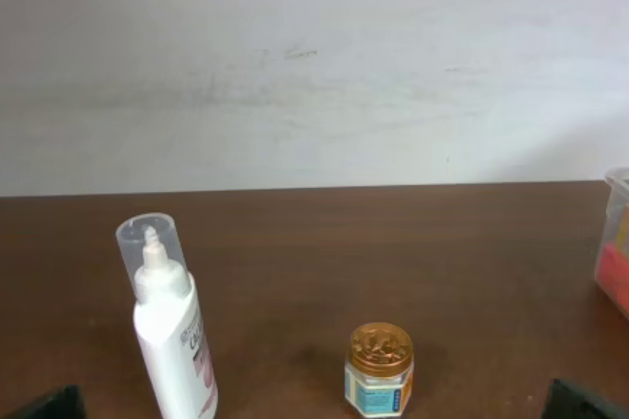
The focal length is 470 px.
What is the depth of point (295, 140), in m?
0.596
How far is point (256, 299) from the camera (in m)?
0.416
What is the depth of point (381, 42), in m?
0.535
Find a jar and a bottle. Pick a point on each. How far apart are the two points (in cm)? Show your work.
Jar: at (380, 360), depth ~ 28.0 cm
Bottle: at (168, 317), depth ~ 24.0 cm
Difference across the image ~ 11.8 cm
Depth difference = 28.0 - 24.0 = 4.0 cm
Total distance = sqrt(difference across the image**2 + depth difference**2) = sqrt(11.8**2 + 4.0**2) = 12.5 cm
